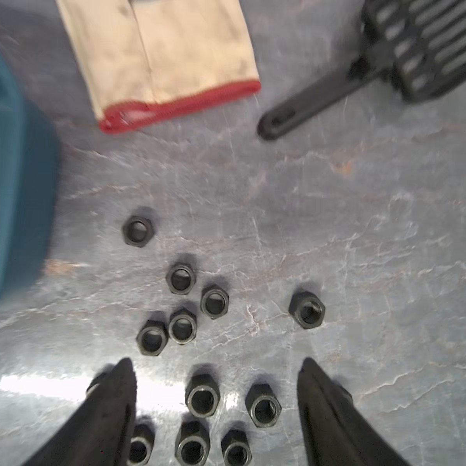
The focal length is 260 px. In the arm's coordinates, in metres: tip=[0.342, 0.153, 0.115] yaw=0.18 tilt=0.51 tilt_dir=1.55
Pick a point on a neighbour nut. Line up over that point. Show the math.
Neighbour nut: pixel (151, 337)
Spot straight below the gripper: (198, 307)
Error right in the picture ≈ -0.035 m
Error up in the picture ≈ -0.022 m
Picture right, in the arm's axes = (cos(yaw), sin(yaw)) = (cos(0.18), sin(0.18)) = (0.984, 0.179)
Picture up, in the arm's axes = (-sin(yaw), cos(yaw)) = (-0.179, 0.984)
Move = error right * picture right + error up * picture up = -0.035 * (0.984, 0.179) + (-0.022) * (-0.179, 0.984) = (-0.031, -0.028) m
Target = tip + move = (0.342, 0.153) + (-0.031, -0.028) = (0.311, 0.125) m
Length of the move = sqrt((-0.031)^2 + (-0.028)^2) = 0.042 m
Lined up before the move (within 0.02 m)? 0.042 >= 0.02, so no
